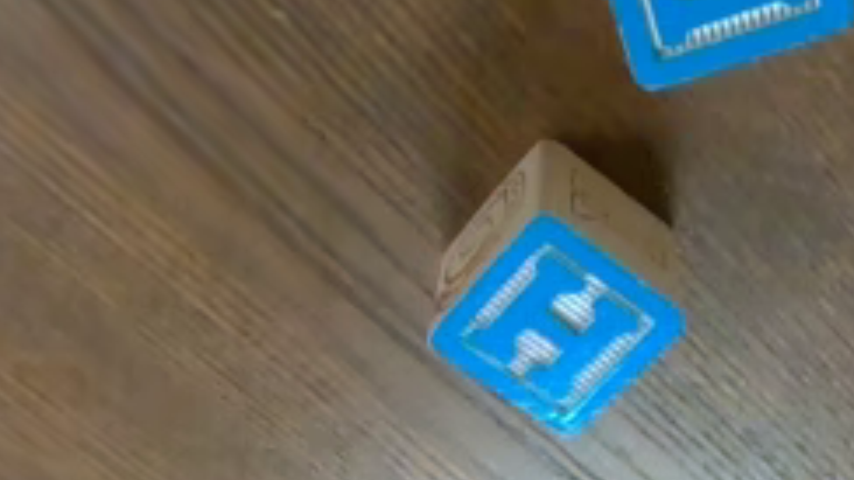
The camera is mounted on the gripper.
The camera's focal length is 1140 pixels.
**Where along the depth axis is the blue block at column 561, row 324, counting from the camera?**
17.5 centimeters.

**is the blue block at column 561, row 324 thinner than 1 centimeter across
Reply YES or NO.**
NO.

